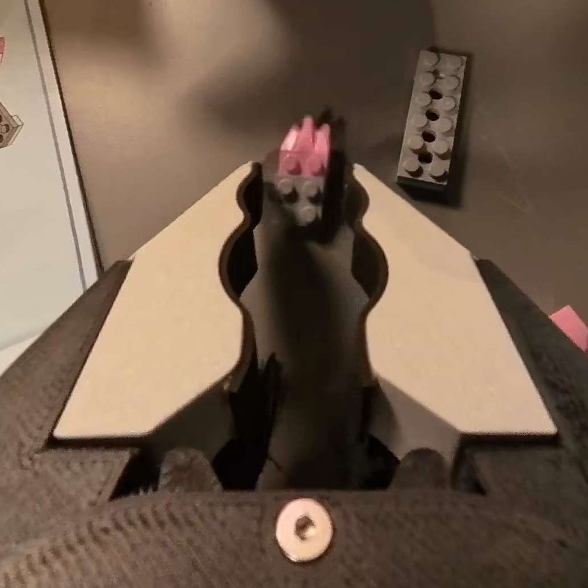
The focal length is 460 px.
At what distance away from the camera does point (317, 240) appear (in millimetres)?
147

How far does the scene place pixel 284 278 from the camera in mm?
147

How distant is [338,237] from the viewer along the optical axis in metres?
0.147

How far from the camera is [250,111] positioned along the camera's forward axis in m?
0.154

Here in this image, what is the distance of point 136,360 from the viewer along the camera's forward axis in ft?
0.254

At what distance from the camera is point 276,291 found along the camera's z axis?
14.7cm

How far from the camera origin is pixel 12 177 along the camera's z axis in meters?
0.157

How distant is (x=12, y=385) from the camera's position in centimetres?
7.5
